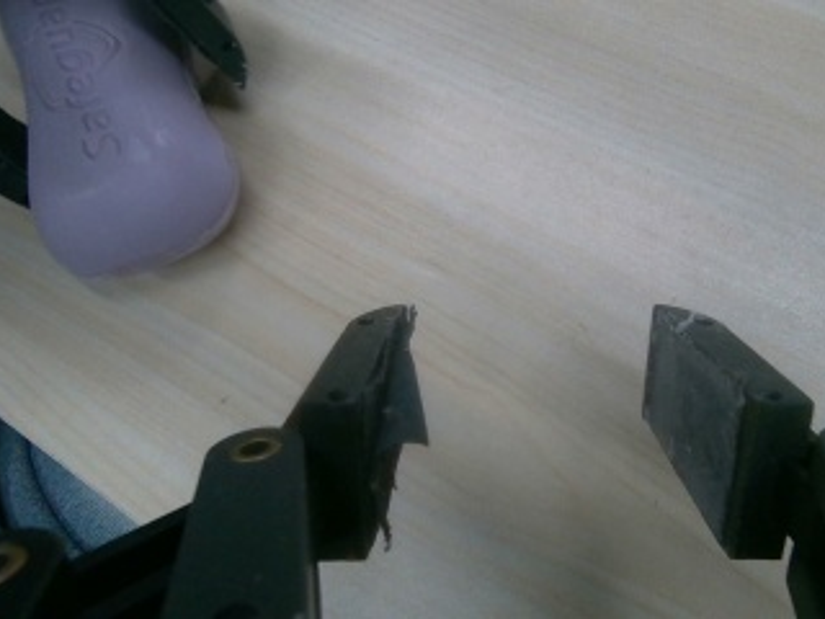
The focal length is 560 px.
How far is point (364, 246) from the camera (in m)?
0.146
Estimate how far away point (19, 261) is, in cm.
16.2
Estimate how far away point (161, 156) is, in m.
0.125
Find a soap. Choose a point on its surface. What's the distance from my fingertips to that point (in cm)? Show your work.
Where the fingertips would meet: pixel (522, 341), depth ≈ 11.2 cm
Soap: pixel (114, 143), depth ≈ 12.4 cm
Ahead = object depth - fingertip depth = 12.4 - 11.2 = 1.2 cm
Right of the fingertips ≈ -9.0 cm
Down from the fingertips ≈ -4.4 cm
Total distance = √(ahead² + right² + down²) = √(1.2² + (-9.0)² + (-4.4)²) = 10.1 cm
